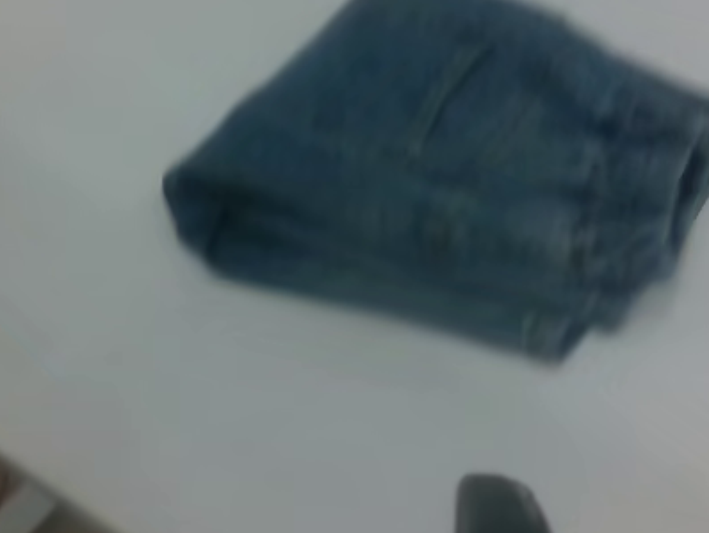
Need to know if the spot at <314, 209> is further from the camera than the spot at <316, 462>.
yes

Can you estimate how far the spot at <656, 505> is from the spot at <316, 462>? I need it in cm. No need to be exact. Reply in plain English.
About 15 cm apart.

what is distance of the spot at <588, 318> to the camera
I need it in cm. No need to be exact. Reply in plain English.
About 54 cm from the camera.

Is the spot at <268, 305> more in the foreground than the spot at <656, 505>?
no

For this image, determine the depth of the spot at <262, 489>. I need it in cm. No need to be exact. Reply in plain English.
It's about 49 cm away.

